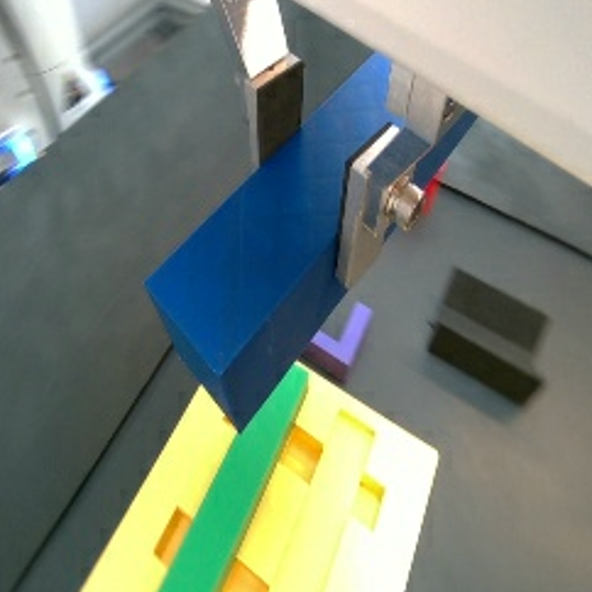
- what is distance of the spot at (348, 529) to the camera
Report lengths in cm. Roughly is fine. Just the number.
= 33
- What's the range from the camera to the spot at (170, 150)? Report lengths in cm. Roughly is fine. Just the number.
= 47
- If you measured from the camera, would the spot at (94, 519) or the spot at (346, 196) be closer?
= spot at (346, 196)
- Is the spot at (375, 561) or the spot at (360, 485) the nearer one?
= spot at (375, 561)
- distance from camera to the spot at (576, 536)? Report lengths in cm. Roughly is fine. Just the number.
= 38
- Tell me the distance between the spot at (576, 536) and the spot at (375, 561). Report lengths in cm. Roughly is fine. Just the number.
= 22
